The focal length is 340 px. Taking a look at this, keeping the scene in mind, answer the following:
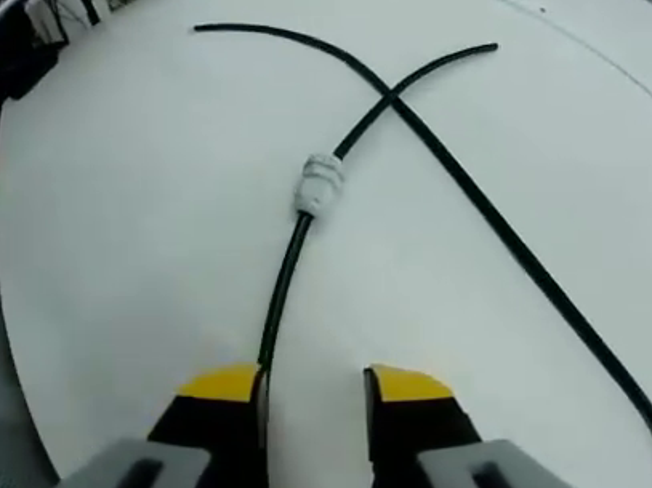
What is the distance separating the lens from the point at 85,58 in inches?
11.81

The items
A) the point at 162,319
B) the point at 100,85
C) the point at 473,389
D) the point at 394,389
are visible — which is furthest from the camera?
the point at 100,85

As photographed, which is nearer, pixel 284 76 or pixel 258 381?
pixel 258 381

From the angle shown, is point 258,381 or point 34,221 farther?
point 34,221

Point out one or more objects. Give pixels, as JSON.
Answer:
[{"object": "small white cable gland", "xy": [317, 183]}, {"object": "black cable", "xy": [457, 175]}, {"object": "white table", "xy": [643, 26]}]

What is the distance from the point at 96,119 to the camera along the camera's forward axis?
230 mm

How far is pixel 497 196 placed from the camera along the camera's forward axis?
16.3 centimetres

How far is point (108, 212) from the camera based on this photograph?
18.3 cm

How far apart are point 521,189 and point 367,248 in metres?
0.094

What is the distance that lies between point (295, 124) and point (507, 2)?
304 millimetres

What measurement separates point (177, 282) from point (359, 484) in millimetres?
127

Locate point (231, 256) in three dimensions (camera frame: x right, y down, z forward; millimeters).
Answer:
(-46, 7, 162)

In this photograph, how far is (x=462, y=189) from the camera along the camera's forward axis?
16.7cm

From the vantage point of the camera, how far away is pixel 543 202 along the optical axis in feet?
0.520

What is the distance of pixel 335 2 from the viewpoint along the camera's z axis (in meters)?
0.271

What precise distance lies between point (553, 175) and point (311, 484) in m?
0.204

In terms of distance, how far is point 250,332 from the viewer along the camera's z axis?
5.71 inches

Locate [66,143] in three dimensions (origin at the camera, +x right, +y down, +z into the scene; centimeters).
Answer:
(-23.0, -8.5, 22.4)
